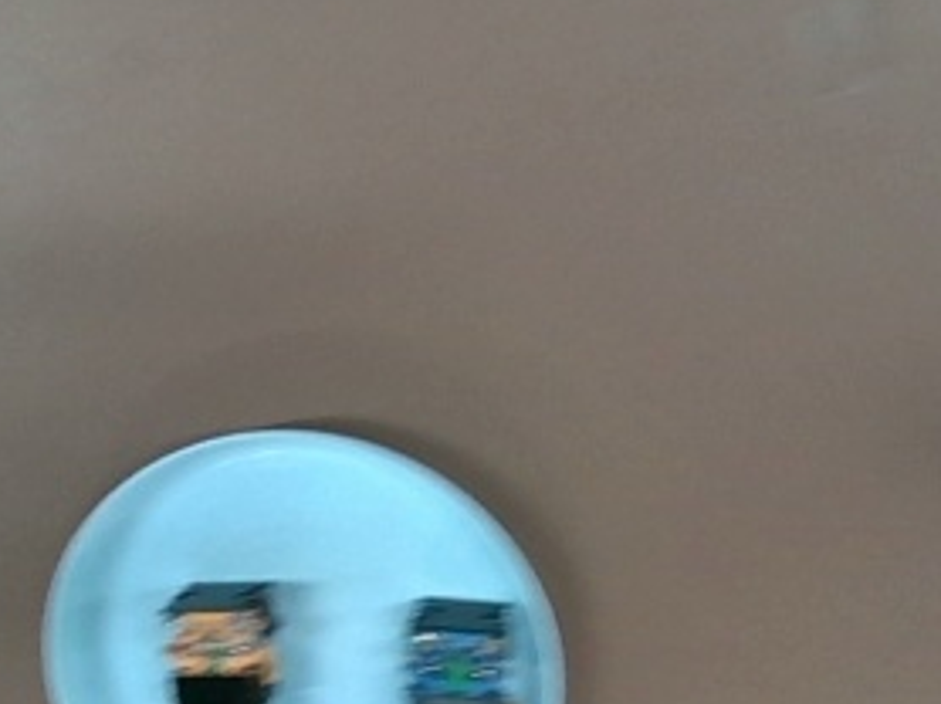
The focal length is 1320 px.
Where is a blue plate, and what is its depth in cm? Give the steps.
Location: (360, 533)
Endpoints: (45, 665), (560, 665)
Size in pixels = 560 - 45 = 515 px
Actual size ~ 18.7 cm
Distance = focal length * actual size / size in pixels = 1320 * 18.7 / 515 = 47.9 cm
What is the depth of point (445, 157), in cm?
42.2
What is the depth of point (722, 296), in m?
0.426
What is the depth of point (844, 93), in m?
0.402
